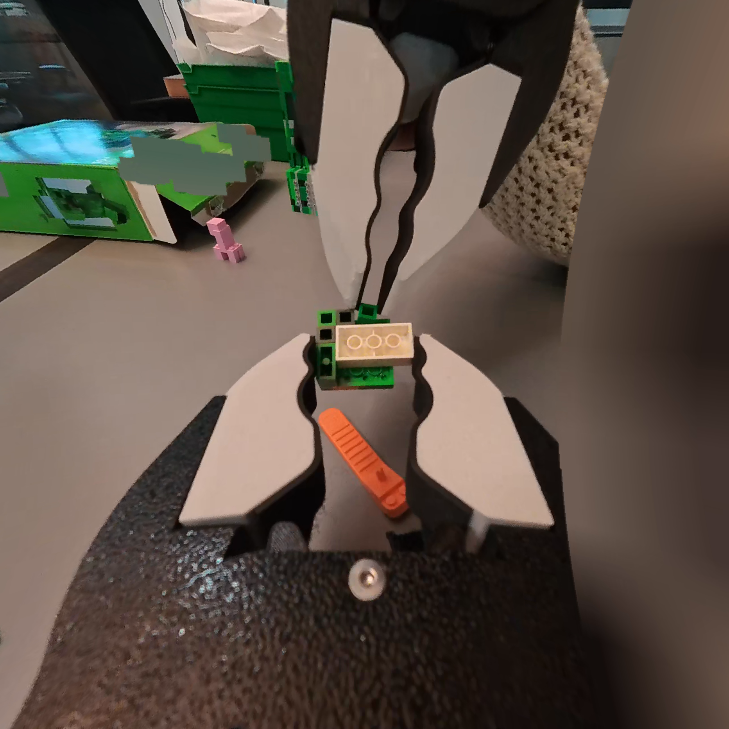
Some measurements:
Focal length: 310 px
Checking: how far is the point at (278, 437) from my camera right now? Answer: 79 mm
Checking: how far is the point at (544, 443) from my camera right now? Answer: 79 mm
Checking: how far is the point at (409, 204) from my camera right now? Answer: 121 mm
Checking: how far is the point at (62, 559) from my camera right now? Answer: 146 mm
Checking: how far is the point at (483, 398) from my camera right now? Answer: 93 mm
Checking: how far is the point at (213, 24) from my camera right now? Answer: 446 mm
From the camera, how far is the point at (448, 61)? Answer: 116 mm
